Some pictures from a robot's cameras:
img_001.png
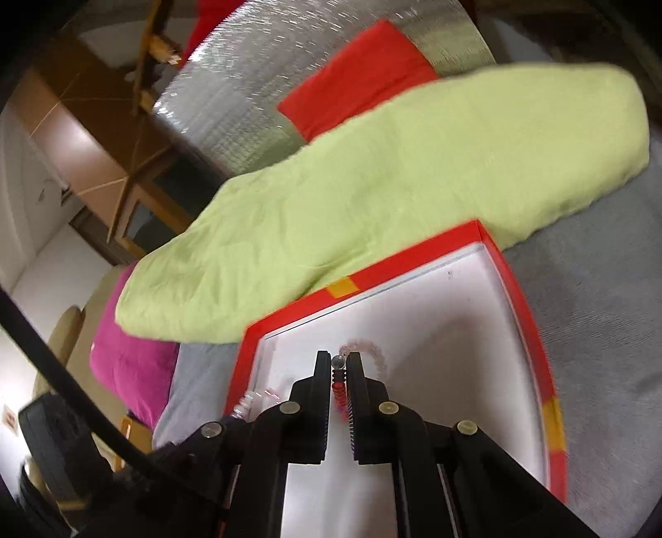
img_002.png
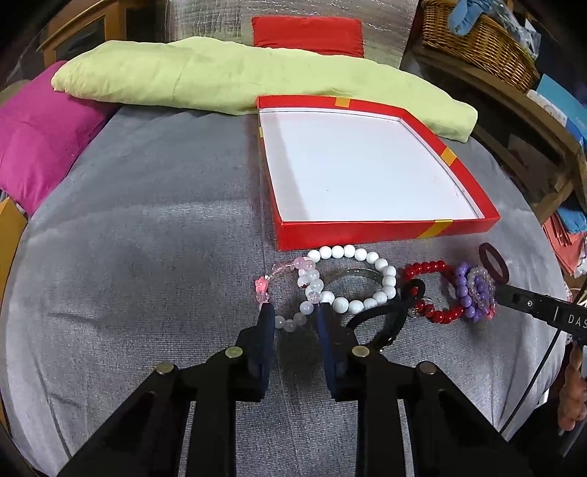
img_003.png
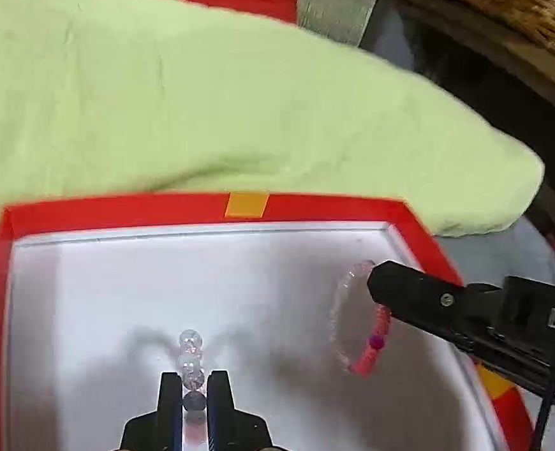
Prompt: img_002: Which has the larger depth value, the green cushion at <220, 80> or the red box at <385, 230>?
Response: the green cushion

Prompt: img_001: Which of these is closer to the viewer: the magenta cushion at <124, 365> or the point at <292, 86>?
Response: the magenta cushion at <124, 365>

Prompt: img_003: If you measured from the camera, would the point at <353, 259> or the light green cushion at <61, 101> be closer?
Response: the light green cushion at <61, 101>

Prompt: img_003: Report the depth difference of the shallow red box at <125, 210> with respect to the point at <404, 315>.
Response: ~4.5 centimeters

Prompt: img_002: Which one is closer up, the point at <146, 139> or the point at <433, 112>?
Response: the point at <146, 139>

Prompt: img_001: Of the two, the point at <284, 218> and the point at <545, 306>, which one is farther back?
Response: the point at <284, 218>

